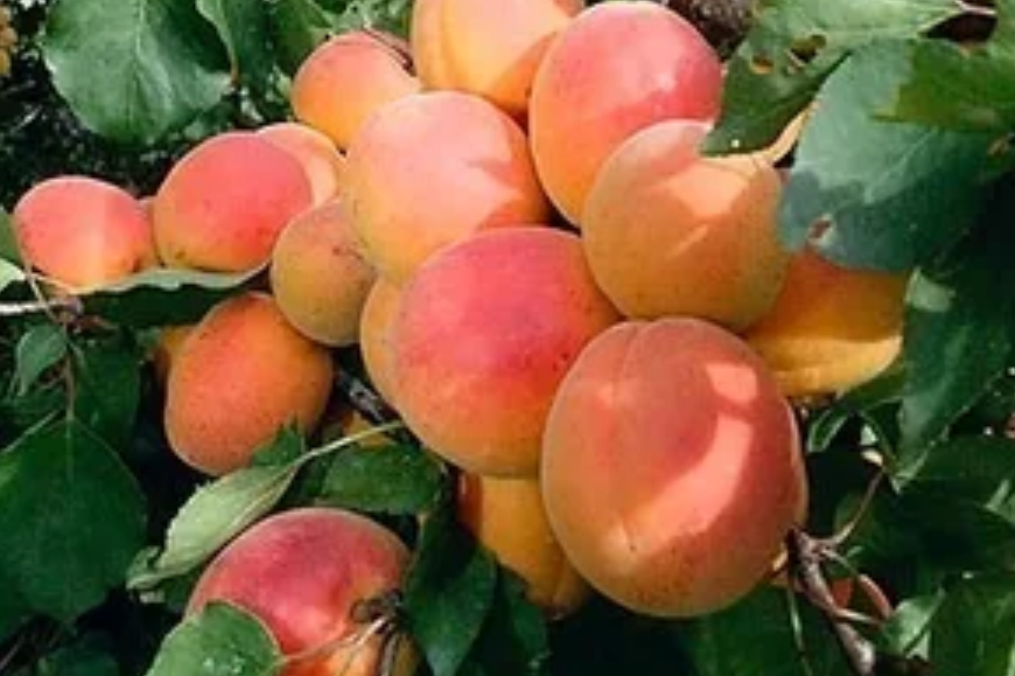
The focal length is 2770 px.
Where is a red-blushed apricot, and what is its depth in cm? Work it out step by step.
Position in the image: (673, 467)
Opposite edges: (656, 320), (687, 614)
Apparent size = sqrt((687 - 656)^2 + (614 - 320)^2) = 296 px
Actual size: about 5.5 cm
Distance = focal length * actual size / apparent size = 2770 * 5.5 / 296 = 51.5 cm
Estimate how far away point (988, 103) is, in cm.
42.5
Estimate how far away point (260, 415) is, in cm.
61.3
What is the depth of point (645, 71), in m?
0.539
